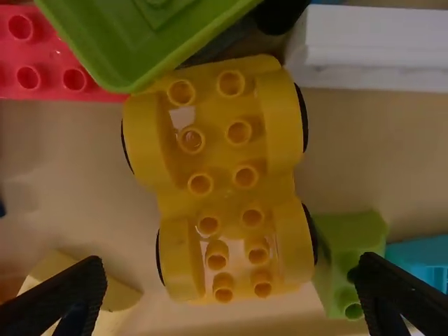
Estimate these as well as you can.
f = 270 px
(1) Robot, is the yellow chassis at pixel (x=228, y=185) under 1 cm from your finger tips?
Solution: no
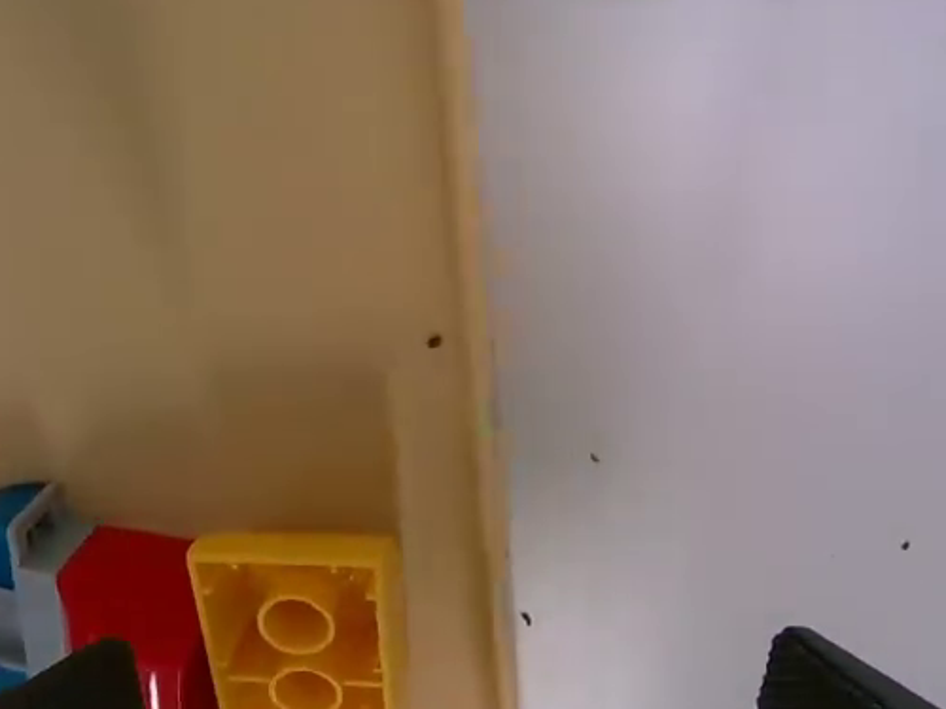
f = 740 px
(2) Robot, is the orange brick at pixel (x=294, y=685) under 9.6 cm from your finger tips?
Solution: yes
